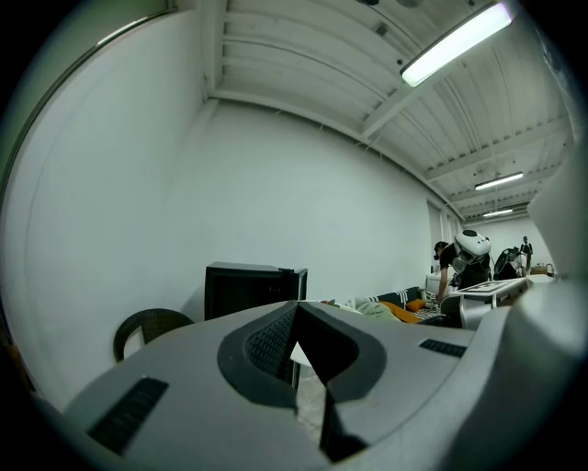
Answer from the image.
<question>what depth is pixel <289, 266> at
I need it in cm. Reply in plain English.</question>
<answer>The distance between the lens and pixel <289, 266> is 120 centimetres.</answer>
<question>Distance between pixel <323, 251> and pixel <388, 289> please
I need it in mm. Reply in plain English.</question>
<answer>The actual distance between pixel <323, 251> and pixel <388, 289> is close to 1197 millimetres.</answer>
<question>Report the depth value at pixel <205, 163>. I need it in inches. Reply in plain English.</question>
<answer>Along the camera's viewing axis, pixel <205, 163> is 40 inches out.</answer>
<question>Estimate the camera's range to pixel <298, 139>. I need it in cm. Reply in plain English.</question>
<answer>From where the picture was taken, pixel <298, 139> is about 139 centimetres away.</answer>
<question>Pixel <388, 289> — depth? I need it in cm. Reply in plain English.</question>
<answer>From the lens, pixel <388, 289> is about 164 centimetres away.</answer>
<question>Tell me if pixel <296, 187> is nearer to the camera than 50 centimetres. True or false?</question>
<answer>False.</answer>
